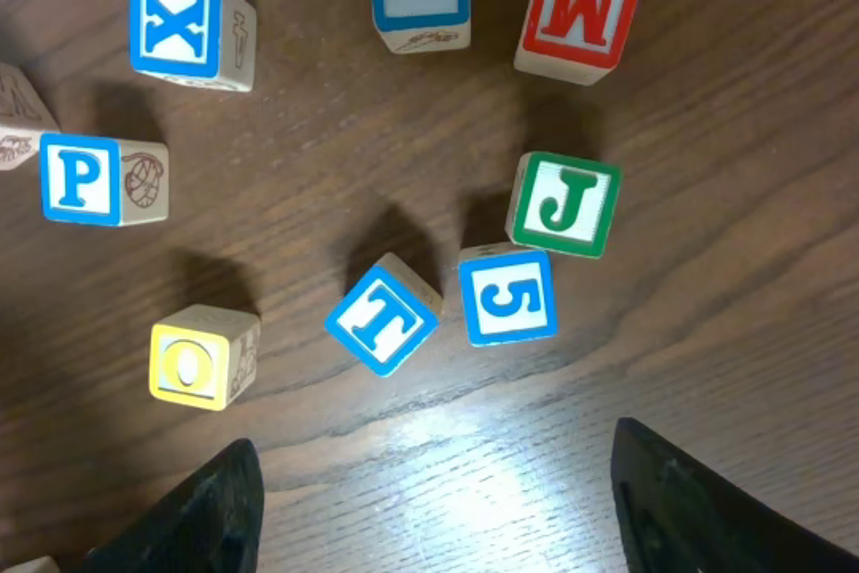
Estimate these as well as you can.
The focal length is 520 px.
The lateral and vertical move bringing the gripper in line with the green cube located at x=565, y=185 is 5cm to the right and 3cm up.
To line the gripper up with the yellow cube located at x=206, y=339, it needs to move 8cm to the left.
Moving straight along its axis, the tool tip reaches the level of the green cube located at x=565, y=185 after 9cm.
